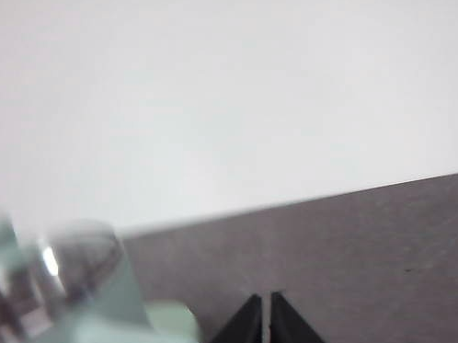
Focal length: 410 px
is the steamer at 46,291 more right than the gripper fingers
Write 1 for yes and 0 for no. 0
